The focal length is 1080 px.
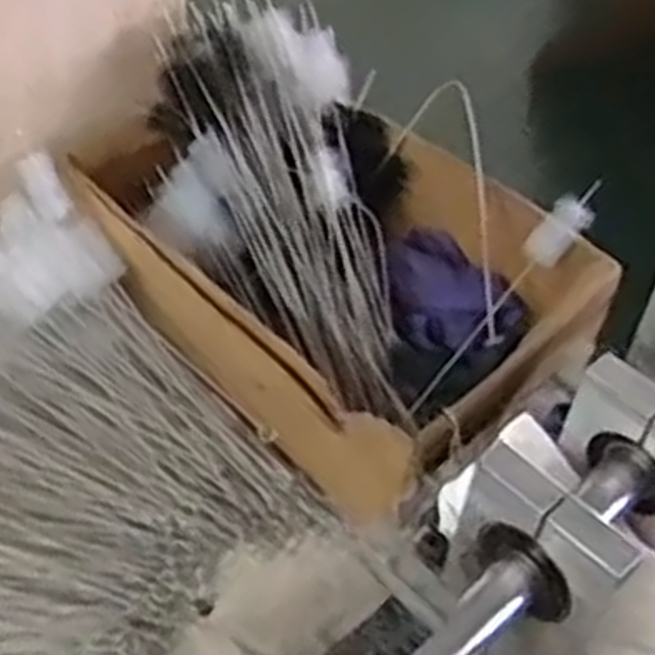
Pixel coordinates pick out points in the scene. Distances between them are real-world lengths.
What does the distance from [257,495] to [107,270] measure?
0.485ft

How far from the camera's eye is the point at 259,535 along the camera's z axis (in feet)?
1.89

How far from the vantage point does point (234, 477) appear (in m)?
0.58

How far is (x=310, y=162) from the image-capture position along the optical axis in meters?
0.64

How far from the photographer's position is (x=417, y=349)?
2.100 ft

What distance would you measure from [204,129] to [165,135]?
3.6 centimetres

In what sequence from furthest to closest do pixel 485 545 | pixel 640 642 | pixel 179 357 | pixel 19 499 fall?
pixel 179 357
pixel 19 499
pixel 640 642
pixel 485 545

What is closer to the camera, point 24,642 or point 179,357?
point 24,642

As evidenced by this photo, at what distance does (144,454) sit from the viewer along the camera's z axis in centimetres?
57.2

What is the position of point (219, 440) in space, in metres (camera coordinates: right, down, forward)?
(-0.059, 0.060, 0.587)

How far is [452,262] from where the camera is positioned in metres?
0.67

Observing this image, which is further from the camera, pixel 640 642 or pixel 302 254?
pixel 302 254

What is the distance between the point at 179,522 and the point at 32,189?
7.76 inches

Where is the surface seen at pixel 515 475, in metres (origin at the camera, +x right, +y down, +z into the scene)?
(0.067, 0.052, 0.408)

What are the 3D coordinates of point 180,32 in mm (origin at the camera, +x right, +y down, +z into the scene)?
(-90, -181, 643)

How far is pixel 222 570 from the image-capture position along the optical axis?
563mm

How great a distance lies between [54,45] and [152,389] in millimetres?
205

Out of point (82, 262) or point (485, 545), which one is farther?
point (82, 262)

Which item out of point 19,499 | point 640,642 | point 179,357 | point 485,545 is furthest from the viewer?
point 179,357

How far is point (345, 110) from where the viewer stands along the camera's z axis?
66.9cm

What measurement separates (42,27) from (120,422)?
22.7 cm

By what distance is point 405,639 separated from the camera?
0.50 meters

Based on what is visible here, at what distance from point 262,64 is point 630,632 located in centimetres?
37.2
